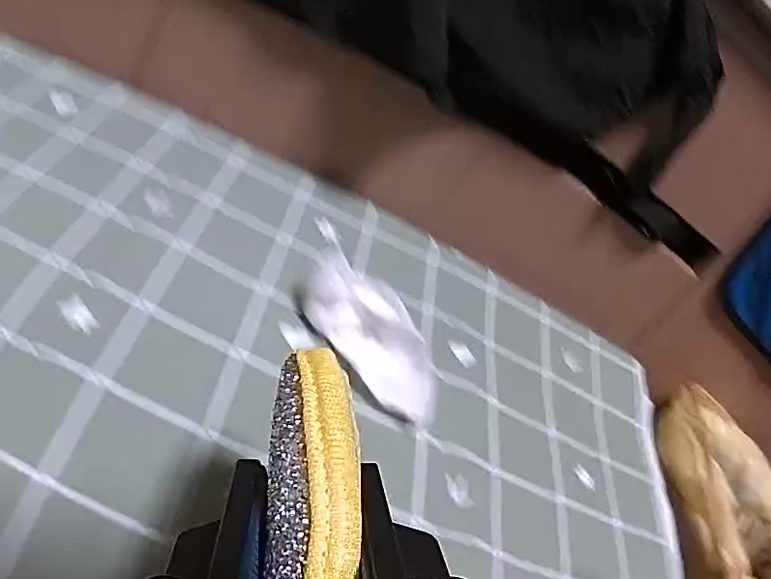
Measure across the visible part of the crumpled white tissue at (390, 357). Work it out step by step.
Physical size ≈ 9.0 cm
Opposite edges: (313, 265), (434, 410)
Size in pixels = √((434 - 313)² + (410 - 265)²) = 189 px
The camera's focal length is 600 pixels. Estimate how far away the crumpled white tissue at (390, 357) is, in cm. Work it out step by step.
Depth = focal length · physical size / size in pixels = 600 · 9.0 / 189 = 28.6 cm
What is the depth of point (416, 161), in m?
0.385
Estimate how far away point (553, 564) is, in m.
0.259
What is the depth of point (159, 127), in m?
0.358
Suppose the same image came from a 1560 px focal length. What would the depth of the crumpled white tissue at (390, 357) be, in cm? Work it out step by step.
Depth = focal length · physical size / size in pixels = 1560 · 9.0 / 189 = 74.3 cm
